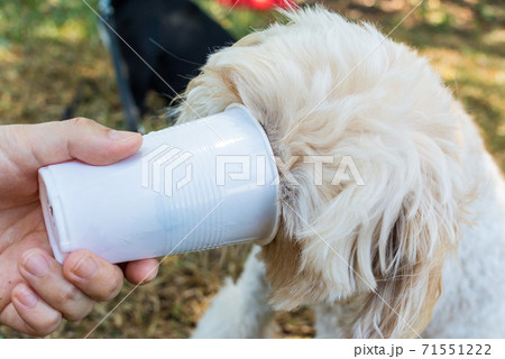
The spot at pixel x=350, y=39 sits 37.1 cm from the camera.
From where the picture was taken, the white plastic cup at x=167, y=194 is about 32.7 cm away.
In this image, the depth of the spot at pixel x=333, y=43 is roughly 36.9 cm.
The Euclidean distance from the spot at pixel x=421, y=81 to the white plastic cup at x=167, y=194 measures 12.9 cm.
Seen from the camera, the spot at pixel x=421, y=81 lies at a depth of 36.9 cm.
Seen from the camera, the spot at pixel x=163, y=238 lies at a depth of 33.4 cm.
